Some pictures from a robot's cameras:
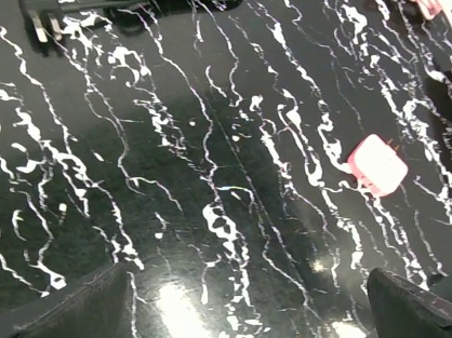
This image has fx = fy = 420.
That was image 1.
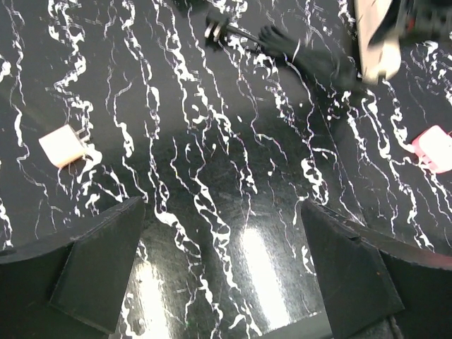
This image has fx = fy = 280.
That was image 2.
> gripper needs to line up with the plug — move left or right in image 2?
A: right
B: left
B
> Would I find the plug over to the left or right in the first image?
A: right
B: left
B
